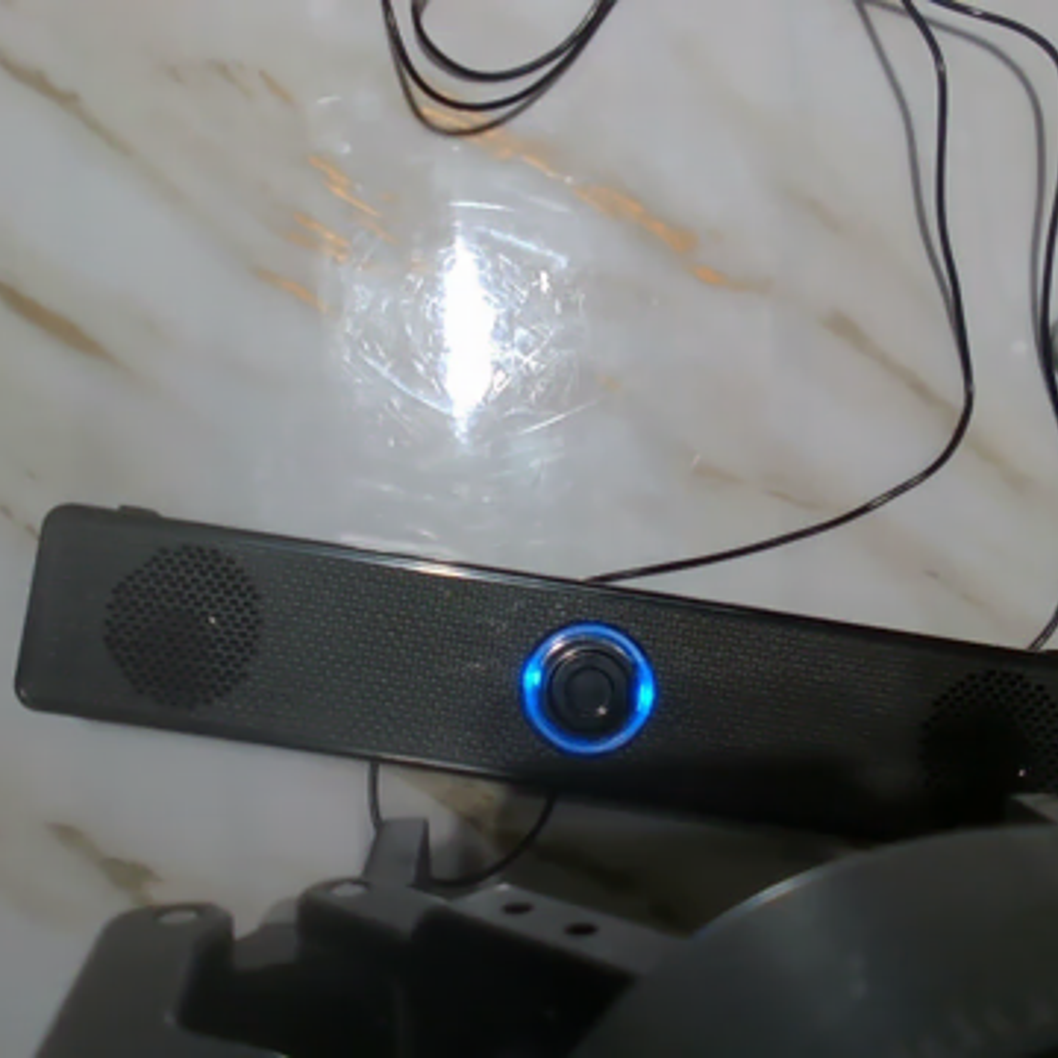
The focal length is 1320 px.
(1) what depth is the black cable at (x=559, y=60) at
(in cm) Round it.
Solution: 42
